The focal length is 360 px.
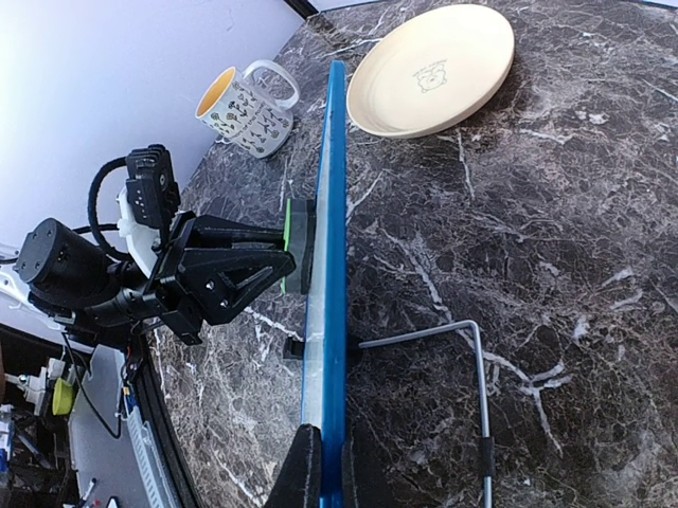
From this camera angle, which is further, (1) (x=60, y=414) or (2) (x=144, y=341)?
(1) (x=60, y=414)

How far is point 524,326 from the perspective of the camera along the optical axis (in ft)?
0.693

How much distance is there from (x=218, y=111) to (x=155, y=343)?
38.2cm

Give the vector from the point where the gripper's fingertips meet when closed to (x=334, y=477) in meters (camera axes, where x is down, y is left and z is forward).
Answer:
(0.002, -0.001, -0.017)

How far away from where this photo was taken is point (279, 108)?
18.81 inches

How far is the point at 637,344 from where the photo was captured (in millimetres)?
157

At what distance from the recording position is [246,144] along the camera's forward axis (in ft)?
1.596

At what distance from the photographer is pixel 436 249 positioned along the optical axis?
10.98 inches

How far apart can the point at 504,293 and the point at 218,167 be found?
547 millimetres

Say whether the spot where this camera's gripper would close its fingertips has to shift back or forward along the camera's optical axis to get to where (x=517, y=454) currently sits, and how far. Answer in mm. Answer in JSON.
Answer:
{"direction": "forward", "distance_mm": 87}

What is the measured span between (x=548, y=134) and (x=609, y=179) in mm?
66

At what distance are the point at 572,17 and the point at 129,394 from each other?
82.9 cm

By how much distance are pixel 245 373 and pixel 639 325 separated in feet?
1.176

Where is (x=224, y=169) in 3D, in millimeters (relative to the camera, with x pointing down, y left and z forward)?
(-149, 185, 608)

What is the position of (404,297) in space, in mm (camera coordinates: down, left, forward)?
(34, -59, 282)

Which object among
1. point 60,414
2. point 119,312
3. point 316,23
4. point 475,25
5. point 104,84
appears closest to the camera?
point 119,312

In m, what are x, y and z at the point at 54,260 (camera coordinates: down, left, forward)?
(0.004, 0.203, 0.215)

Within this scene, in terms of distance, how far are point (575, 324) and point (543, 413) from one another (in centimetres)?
5.9

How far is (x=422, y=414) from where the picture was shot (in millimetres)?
234

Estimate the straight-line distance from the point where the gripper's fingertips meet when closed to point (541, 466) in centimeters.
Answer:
16.6

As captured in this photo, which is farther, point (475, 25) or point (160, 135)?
point (160, 135)

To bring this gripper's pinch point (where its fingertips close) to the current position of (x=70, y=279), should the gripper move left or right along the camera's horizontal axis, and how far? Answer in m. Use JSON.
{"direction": "left", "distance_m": 0.200}

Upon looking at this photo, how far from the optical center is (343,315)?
9.8 centimetres

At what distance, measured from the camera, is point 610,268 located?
184 mm

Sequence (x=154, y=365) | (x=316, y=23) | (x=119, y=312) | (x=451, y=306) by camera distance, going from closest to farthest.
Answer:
1. (x=451, y=306)
2. (x=119, y=312)
3. (x=154, y=365)
4. (x=316, y=23)

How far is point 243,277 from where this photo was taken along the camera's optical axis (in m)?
0.280

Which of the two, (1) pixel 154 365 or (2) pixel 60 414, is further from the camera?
(2) pixel 60 414
